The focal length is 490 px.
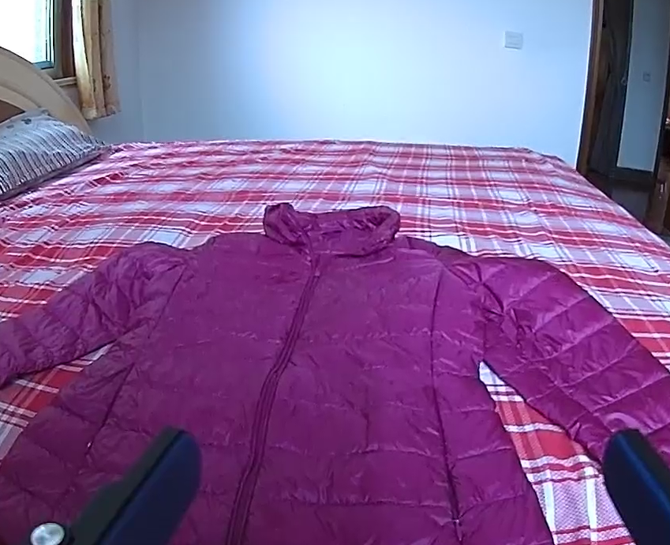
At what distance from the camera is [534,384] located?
0.334m

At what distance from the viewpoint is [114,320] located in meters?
0.493

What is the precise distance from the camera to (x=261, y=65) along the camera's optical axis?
209.9 cm

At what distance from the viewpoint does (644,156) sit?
2574mm

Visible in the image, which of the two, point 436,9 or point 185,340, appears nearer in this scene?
point 185,340

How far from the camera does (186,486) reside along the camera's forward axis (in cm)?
10.0

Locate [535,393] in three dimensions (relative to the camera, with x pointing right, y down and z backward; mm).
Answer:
(147, 90, -329)

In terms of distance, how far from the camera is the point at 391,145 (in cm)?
139.8

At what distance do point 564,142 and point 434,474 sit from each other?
84.63 inches

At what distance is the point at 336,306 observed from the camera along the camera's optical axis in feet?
1.499

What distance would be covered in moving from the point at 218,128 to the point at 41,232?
60.10 inches

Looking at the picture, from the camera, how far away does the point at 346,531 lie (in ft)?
0.817

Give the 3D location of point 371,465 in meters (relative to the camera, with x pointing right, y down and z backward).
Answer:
(0.021, 0.120, -0.284)

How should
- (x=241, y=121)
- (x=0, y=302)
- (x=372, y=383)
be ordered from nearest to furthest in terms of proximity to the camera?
(x=372, y=383) → (x=0, y=302) → (x=241, y=121)

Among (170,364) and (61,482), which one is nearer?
(61,482)

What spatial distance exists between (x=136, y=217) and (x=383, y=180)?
0.517 metres

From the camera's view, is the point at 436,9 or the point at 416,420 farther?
the point at 436,9

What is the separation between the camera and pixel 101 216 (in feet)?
2.909

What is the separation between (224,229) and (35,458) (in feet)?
1.747

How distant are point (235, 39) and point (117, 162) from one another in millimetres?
1048

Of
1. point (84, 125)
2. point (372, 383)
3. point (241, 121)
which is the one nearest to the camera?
point (372, 383)

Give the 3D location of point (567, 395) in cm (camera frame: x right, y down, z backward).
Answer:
(16.8, 8.9, -31.6)

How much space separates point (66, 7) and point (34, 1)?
6.31 inches
